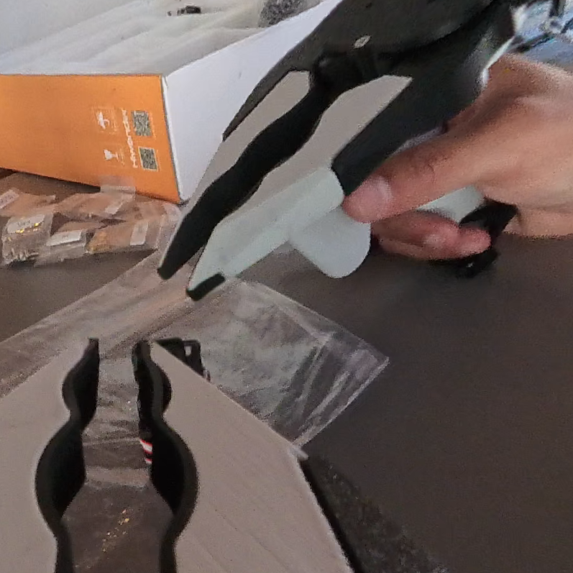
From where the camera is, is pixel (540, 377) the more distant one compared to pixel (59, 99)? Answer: Nope
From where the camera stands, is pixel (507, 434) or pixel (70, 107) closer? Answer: Pixel (507, 434)
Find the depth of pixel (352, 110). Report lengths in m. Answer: Roughly 0.236 m
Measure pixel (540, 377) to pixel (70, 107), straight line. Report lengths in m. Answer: Roughly 0.370 m
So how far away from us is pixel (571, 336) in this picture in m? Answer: Roughly 0.291 m
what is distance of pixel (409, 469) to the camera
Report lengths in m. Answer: Roughly 0.226 m
